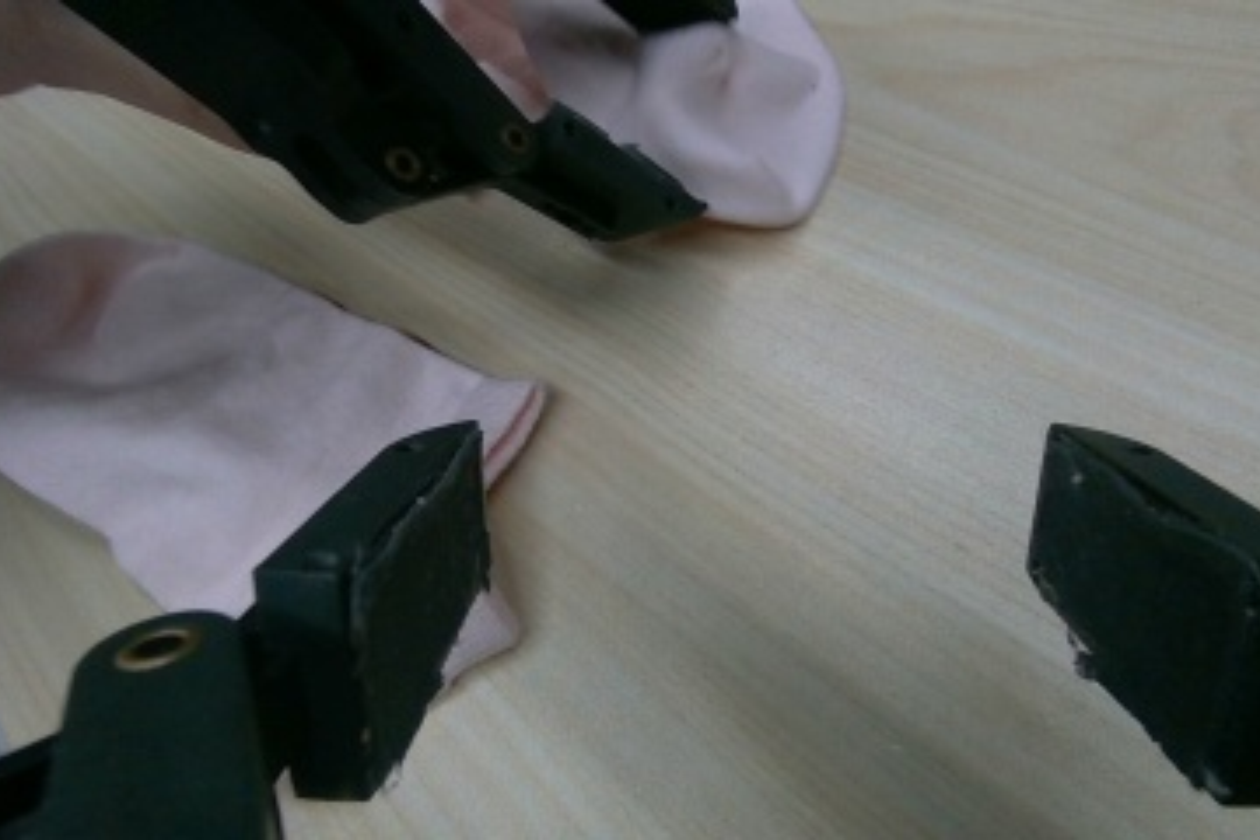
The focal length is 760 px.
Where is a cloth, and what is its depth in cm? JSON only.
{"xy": [180, 393], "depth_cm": 19.5}
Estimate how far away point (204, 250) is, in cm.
22.6
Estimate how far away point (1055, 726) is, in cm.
11.5
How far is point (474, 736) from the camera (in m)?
0.137
